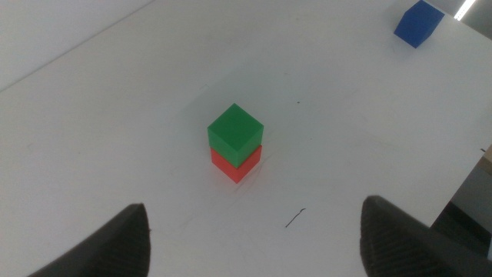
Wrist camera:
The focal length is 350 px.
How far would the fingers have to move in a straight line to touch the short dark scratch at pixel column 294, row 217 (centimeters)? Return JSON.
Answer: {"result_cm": 37.3}
